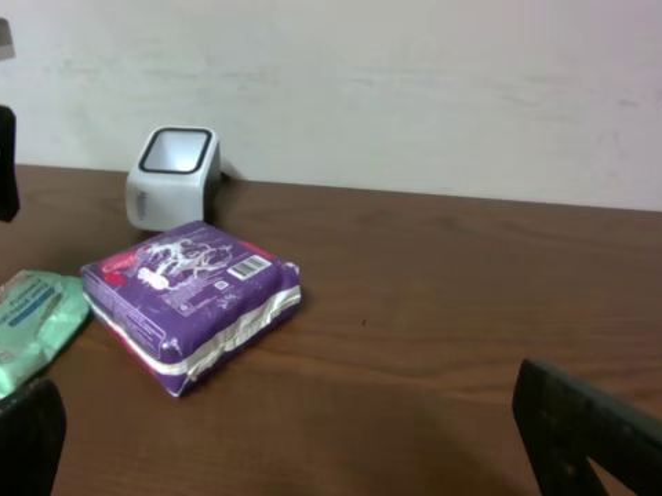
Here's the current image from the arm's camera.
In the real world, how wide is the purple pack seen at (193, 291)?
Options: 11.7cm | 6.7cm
11.7cm
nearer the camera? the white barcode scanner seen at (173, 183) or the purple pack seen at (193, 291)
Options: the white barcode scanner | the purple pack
the purple pack
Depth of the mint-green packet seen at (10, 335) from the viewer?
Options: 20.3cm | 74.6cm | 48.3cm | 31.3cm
31.3cm
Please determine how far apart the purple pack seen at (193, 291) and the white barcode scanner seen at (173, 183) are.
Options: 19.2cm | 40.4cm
19.2cm
